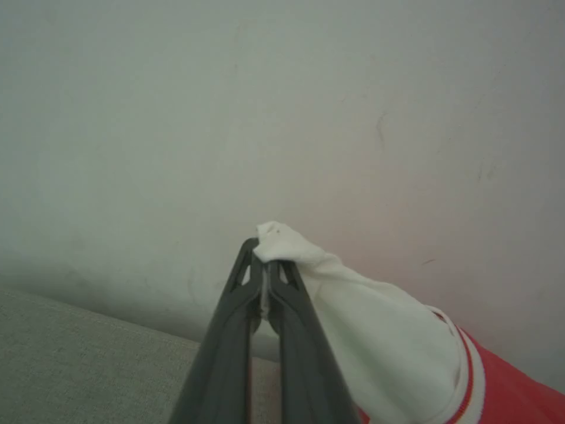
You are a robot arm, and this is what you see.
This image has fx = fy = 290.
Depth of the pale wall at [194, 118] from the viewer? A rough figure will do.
~240 mm
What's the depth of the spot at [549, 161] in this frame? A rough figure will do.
~230 mm
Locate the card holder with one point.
I can't spot any card holder.
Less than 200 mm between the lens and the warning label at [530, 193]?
I'd need a view that shows the warning label, and this one doesn't.
